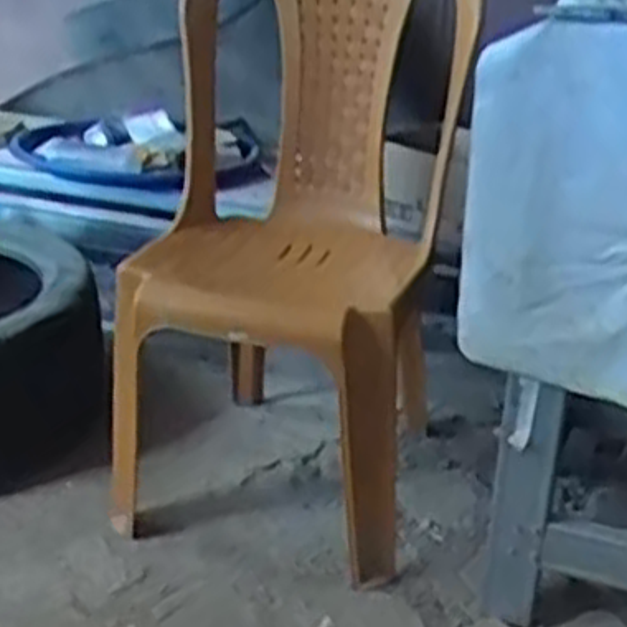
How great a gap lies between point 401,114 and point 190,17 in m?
0.531

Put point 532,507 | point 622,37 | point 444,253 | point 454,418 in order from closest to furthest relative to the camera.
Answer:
point 622,37, point 532,507, point 444,253, point 454,418

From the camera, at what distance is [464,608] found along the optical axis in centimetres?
154.4

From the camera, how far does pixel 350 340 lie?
1463 millimetres

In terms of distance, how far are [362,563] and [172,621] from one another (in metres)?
0.280

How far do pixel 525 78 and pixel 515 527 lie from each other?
1.923 feet

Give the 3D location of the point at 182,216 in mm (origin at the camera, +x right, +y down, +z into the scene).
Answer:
(-202, -147, 1750)

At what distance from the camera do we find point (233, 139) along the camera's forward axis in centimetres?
233.0

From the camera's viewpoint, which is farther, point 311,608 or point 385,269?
point 385,269

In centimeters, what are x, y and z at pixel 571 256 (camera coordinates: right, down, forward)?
(29.5, -6.4, 128.3)

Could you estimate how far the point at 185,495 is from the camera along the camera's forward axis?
1830 mm

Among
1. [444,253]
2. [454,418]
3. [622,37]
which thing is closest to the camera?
[622,37]

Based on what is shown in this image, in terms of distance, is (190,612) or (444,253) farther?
(444,253)

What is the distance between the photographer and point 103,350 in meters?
1.964

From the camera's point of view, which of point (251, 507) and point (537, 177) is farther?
point (251, 507)

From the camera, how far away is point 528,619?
151.2 cm

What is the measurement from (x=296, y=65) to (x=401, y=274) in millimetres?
370

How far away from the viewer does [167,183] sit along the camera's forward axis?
232.5cm

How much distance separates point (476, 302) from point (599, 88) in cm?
28.8

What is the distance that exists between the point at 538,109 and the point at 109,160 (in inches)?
49.36

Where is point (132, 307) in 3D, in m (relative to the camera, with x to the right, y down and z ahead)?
(-0.249, -0.007, 1.550)

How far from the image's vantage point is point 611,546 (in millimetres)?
1448

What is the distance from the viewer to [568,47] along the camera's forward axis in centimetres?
122.1
